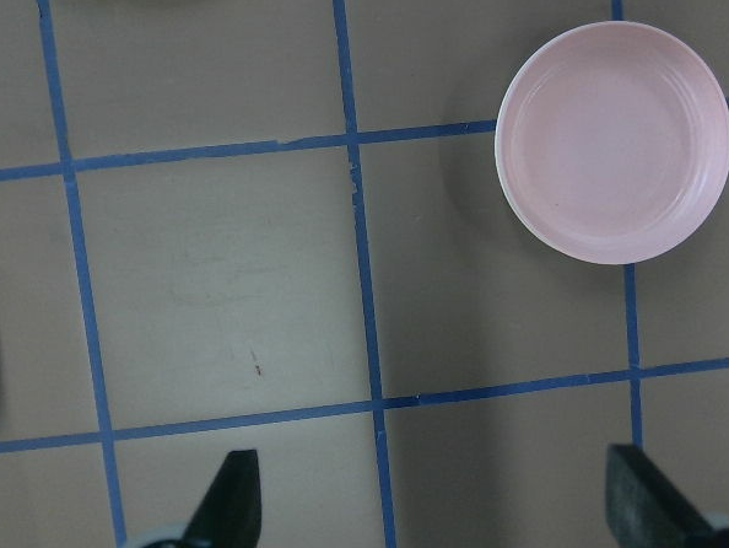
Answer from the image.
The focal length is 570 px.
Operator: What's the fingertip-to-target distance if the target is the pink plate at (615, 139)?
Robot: 426 millimetres
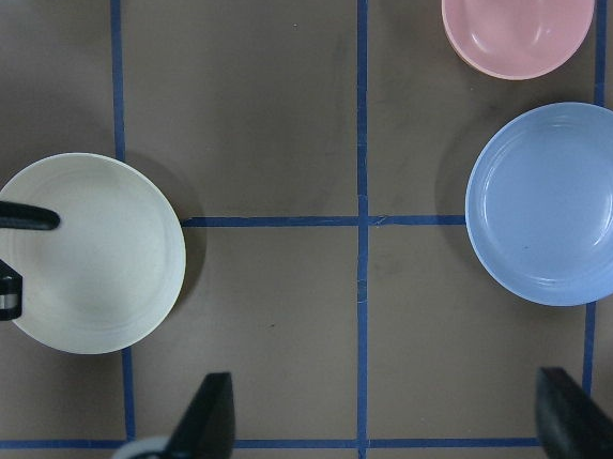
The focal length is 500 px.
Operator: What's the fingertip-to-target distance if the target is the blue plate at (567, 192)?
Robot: 414 millimetres
